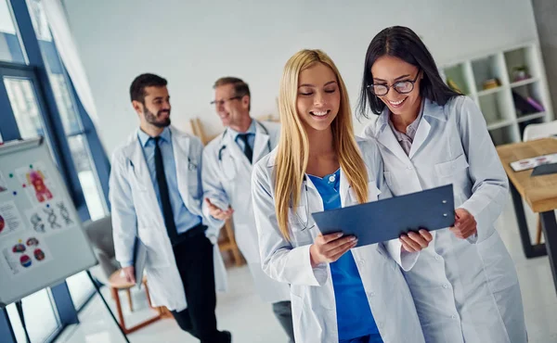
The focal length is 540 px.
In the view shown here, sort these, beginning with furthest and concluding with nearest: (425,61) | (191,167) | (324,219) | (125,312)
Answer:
(125,312)
(191,167)
(425,61)
(324,219)

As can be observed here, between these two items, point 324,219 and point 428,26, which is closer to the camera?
point 324,219

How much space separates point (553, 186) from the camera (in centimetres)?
224

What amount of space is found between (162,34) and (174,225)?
227 cm

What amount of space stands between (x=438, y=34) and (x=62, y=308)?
12.5ft

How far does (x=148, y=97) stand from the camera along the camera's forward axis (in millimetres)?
2771

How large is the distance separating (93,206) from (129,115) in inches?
42.1

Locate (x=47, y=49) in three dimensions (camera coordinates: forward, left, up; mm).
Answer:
(4668, 2008, 1062)

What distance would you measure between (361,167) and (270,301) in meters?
1.34

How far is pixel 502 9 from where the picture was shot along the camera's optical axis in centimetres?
474

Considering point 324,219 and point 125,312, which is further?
point 125,312

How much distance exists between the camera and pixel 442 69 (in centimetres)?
480

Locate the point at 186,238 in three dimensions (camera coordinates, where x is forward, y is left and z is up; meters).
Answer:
(2.82, 0.49, -0.35)

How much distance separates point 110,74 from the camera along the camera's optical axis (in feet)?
14.4

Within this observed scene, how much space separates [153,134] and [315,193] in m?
1.51

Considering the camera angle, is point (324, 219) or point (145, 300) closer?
point (324, 219)

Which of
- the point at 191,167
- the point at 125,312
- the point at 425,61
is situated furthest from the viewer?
the point at 125,312

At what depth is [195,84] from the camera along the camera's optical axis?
4641 millimetres

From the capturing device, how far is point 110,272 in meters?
3.95

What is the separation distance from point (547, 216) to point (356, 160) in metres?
1.10

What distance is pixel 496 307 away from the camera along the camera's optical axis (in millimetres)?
1561

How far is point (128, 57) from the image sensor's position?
4.45 m

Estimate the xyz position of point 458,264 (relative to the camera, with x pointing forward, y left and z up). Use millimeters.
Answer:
(1576, -528, -274)
